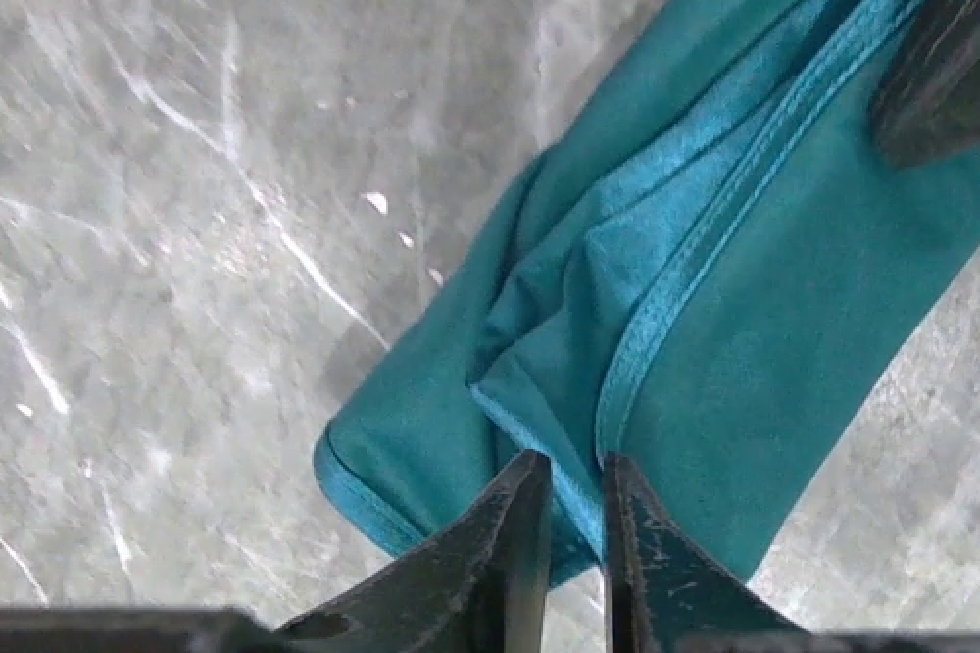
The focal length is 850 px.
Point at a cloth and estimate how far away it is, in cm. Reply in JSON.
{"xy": [700, 279], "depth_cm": 18.2}
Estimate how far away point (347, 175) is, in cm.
19.1
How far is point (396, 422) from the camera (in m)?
0.180
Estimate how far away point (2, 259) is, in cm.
20.3
